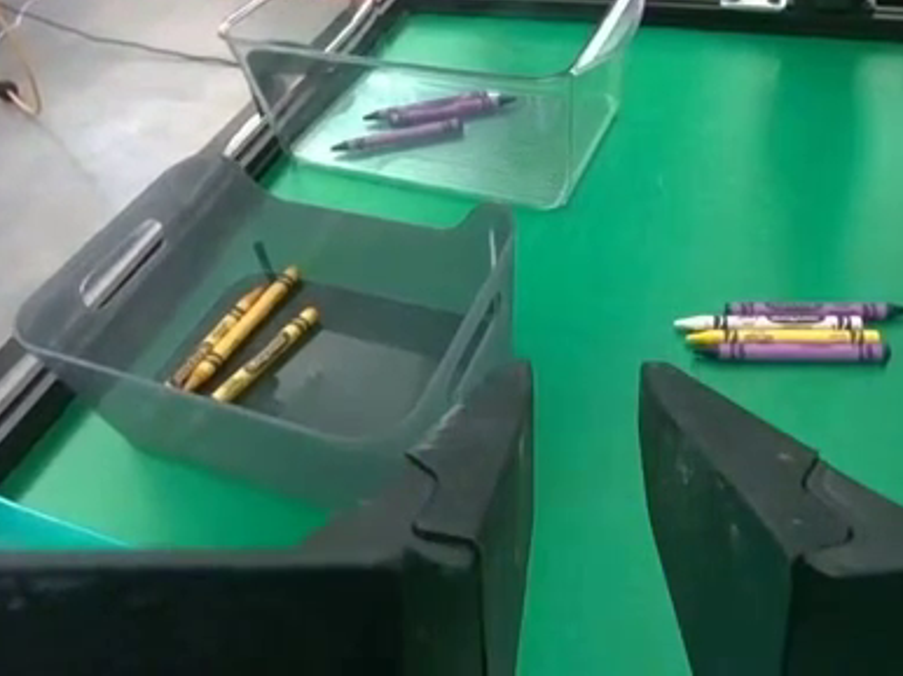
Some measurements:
A graduated filter darkens the photo progressively toward its bottom edge. Which of the yellow crayon at pixel (307, 321) or the purple crayon at pixel (473, 104) gets darkened more? Answer: the yellow crayon
Which gripper side, right or left, should face away from the yellow crayon at pixel (307, 321) for a sideways push, as the camera sees it? Answer: right
If objects were handed over in order from the top of the image to the bottom, which of the yellow crayon at pixel (307, 321) or the purple crayon at pixel (473, 104) would be handed over first? Answer: the purple crayon
